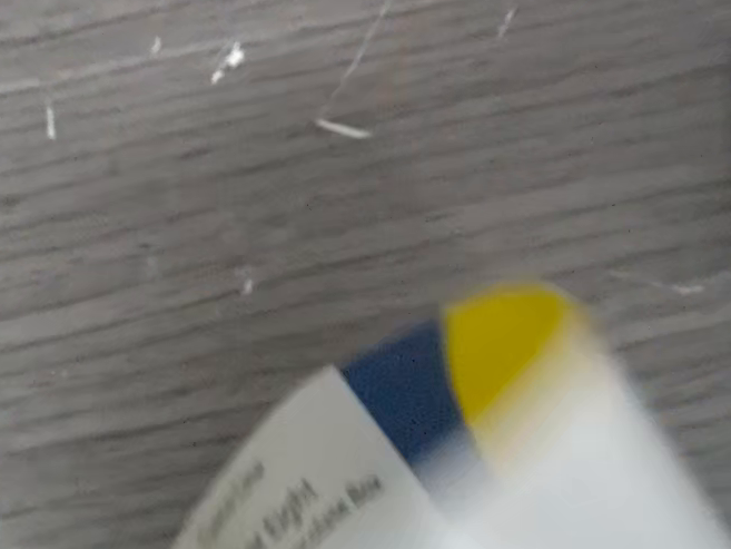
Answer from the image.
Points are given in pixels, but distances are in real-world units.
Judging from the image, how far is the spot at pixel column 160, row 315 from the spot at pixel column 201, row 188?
Around 17 mm.

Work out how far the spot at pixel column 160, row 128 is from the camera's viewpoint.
Around 97 mm.

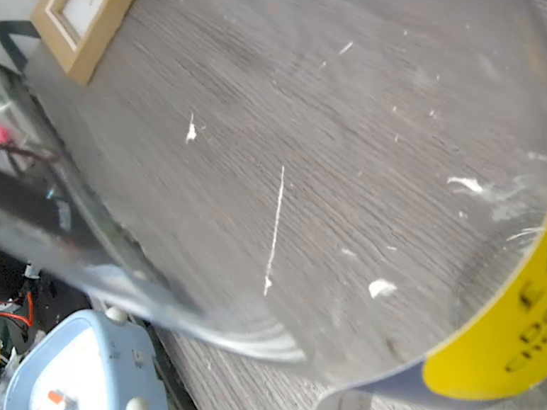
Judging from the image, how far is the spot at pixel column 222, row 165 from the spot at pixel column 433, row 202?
Around 143 mm.

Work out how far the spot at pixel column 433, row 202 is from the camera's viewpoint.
Around 209 mm.

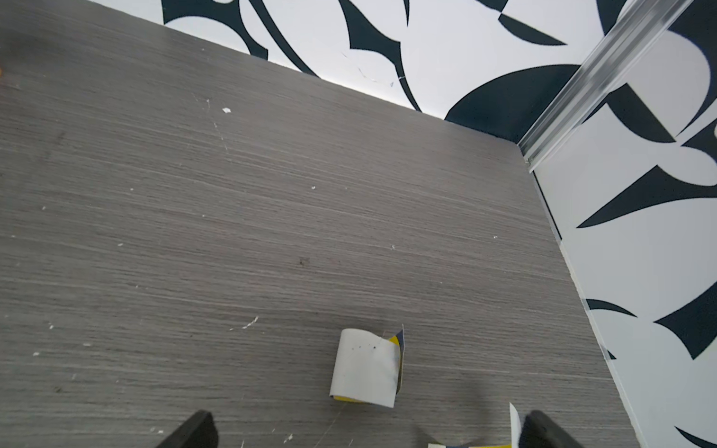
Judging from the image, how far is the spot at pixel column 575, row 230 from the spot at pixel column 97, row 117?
Around 561 mm.

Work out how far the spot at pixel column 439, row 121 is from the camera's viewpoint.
Around 451 mm.

